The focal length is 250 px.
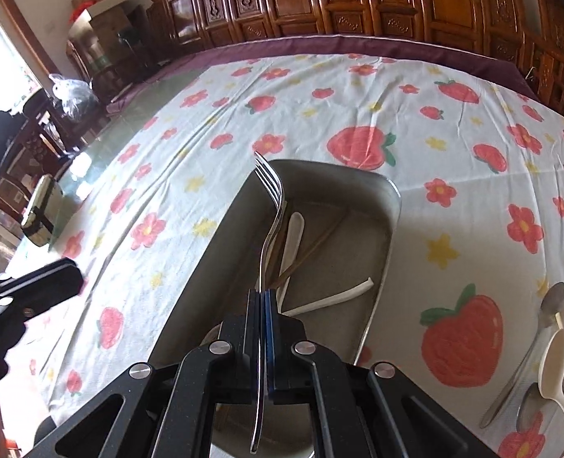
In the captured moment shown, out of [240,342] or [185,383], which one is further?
[240,342]

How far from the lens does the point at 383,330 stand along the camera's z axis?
0.546 feet

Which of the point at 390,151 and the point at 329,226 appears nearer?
the point at 329,226

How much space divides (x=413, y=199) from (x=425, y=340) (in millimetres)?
129

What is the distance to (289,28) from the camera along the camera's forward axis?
925 millimetres

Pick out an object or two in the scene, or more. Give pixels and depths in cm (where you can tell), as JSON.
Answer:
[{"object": "metal fork", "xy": [269, 188]}, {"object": "white spoon", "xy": [292, 229], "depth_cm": 22.2}, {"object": "steel tray", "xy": [386, 221], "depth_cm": 20.3}]

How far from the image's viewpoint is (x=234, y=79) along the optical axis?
47.2 cm

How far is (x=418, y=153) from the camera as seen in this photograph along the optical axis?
247mm

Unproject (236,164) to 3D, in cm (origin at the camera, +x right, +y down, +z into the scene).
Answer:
(-5.4, -7.9, 30.2)

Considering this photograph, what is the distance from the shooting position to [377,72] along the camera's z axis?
0.36 meters

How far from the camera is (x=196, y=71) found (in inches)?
23.43

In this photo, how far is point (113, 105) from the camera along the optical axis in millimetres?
1071

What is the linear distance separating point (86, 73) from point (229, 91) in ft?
4.98

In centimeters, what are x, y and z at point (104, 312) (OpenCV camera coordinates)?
(-20.2, 9.6, 22.9)

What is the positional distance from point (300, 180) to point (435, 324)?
0.16 m

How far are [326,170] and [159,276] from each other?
0.631 feet

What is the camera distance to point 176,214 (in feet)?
0.92

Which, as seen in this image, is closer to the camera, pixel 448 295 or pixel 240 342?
pixel 240 342
